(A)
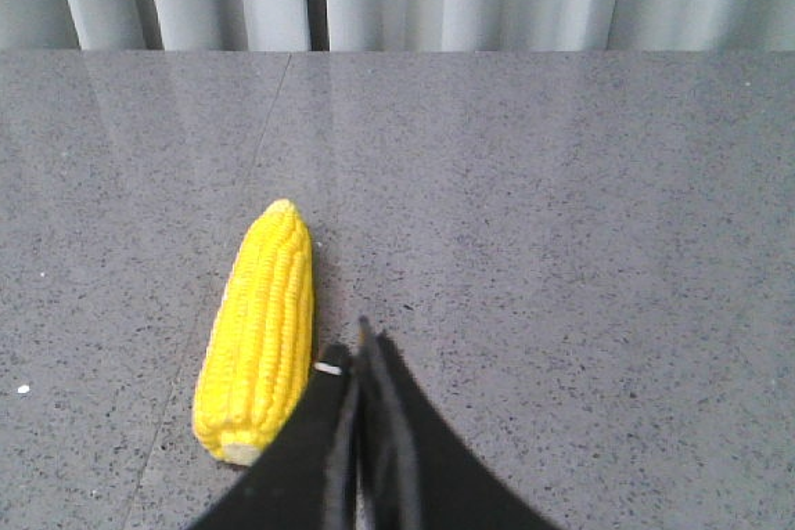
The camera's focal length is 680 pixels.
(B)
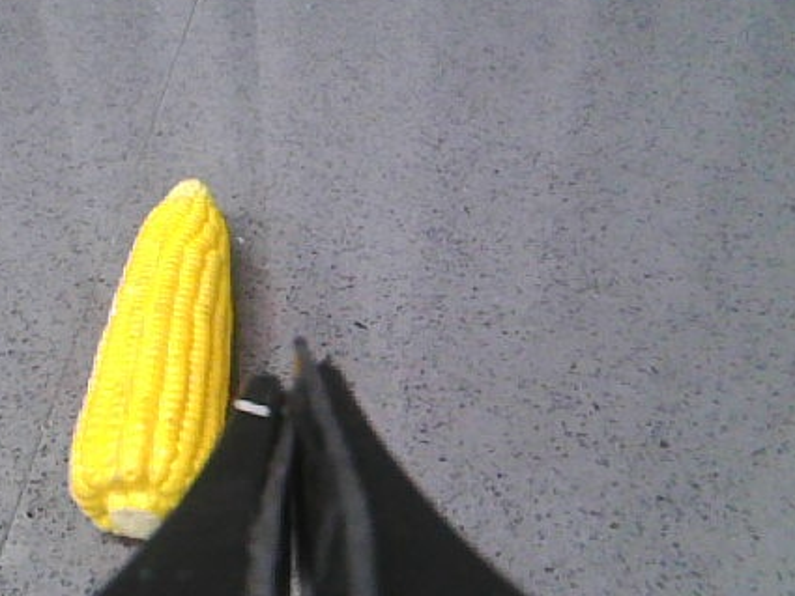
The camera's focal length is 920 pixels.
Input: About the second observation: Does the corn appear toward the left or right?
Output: left
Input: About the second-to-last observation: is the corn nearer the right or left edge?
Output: left
